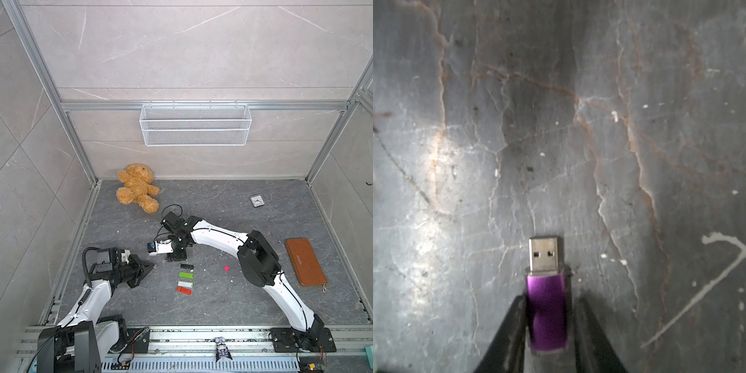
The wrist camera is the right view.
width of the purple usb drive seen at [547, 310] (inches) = 0.7
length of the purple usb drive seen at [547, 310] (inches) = 1.9
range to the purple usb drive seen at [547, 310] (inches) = 3.6
